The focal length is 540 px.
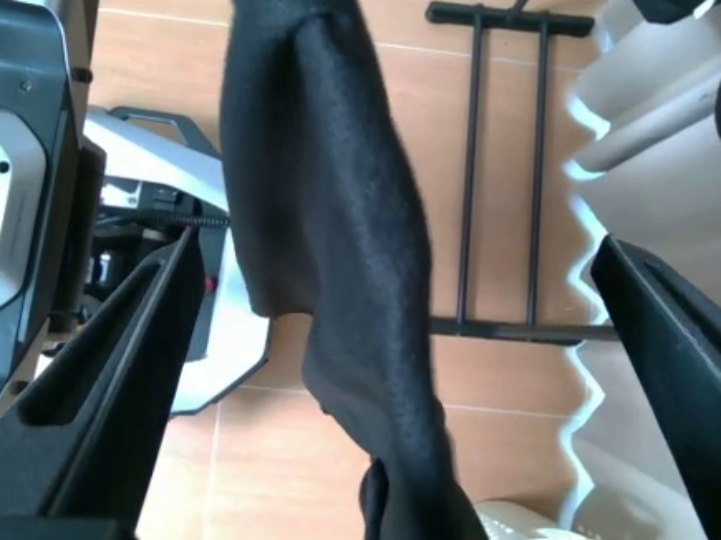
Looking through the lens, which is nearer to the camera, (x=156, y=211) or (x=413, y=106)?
(x=156, y=211)

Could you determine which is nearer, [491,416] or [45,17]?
[45,17]

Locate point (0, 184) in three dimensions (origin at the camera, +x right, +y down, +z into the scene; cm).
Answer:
(-22.7, -5.4, 33.4)

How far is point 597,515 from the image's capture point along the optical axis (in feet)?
3.565

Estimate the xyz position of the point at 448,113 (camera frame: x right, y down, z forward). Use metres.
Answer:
(0.207, -0.369, 1.263)

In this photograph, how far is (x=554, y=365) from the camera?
121.6 centimetres

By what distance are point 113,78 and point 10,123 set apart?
95.7 centimetres

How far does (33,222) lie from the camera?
353 mm

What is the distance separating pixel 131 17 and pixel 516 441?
4.222 feet

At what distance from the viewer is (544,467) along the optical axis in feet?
3.910

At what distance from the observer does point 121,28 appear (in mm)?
1194

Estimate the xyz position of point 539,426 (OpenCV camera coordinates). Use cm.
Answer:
(40.5, 35.4, 120.0)

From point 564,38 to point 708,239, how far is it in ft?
2.373

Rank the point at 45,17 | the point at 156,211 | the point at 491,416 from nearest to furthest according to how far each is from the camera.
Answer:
1. the point at 45,17
2. the point at 156,211
3. the point at 491,416

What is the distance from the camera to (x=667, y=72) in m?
1.008

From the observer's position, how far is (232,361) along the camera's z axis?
0.935 metres

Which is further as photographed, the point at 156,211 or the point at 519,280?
the point at 519,280

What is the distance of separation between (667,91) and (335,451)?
38.19 inches

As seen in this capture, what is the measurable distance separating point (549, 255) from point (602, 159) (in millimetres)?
239

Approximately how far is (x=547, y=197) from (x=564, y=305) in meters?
0.255

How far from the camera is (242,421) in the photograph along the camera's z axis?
1.162 metres

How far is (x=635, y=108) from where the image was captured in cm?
110.6

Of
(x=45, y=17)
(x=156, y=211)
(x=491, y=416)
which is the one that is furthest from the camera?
(x=491, y=416)
